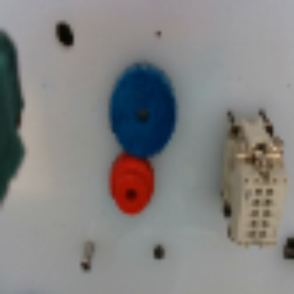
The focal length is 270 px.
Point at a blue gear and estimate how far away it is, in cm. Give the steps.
Position in the image: (141, 106)
Opposite edges: (141, 64), (141, 155)
Size in the image = 155 − 64 = 91 px
Physical size ≈ 9.5 cm
Depth = focal length × physical size / size in the image = 270 × 9.5 / 91 = 28.2 cm
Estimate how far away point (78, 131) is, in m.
0.305
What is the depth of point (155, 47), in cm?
26.4
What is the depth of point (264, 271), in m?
0.358
